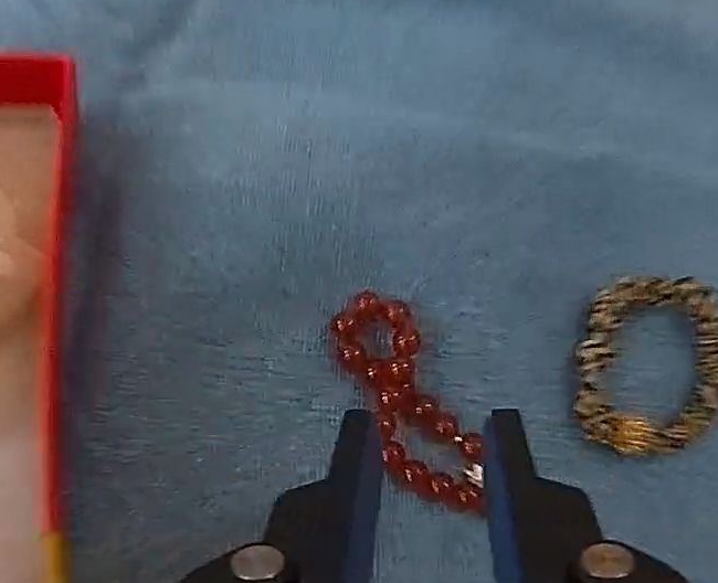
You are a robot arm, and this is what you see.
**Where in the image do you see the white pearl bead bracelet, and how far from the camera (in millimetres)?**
No white pearl bead bracelet visible

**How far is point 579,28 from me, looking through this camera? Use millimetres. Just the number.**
252

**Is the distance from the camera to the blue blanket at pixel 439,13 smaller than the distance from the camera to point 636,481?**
No

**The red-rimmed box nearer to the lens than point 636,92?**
Yes

